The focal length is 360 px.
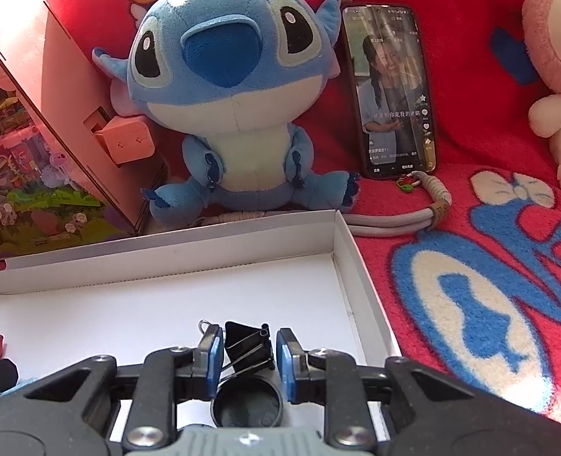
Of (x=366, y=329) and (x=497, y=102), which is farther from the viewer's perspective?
(x=497, y=102)

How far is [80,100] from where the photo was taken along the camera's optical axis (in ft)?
0.813

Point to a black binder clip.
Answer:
[248, 350]

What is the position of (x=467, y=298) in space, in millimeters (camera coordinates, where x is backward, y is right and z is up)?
(-193, 114, -41)

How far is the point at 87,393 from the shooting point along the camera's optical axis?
6.4 centimetres

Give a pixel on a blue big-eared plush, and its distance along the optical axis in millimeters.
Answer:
(231,96), 211 millimeters

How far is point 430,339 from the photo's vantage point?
177 millimetres

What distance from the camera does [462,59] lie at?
296 millimetres

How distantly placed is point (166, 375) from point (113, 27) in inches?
12.77

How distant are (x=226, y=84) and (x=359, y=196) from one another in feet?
0.465

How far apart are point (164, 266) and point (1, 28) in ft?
0.740

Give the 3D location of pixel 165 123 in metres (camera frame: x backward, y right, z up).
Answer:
(-0.239, -0.081, 0.076)

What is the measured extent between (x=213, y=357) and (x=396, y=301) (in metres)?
0.136

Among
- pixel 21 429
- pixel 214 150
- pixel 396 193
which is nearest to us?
pixel 21 429

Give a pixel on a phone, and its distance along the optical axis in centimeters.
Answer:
(394, 92), 29.8 centimeters

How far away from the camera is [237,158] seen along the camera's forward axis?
0.812ft

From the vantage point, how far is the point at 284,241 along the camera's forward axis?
9.01 inches

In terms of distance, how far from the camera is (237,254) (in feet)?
0.755

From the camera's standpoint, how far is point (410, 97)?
300 mm

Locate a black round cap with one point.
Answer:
(248, 405)

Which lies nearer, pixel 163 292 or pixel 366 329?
pixel 366 329
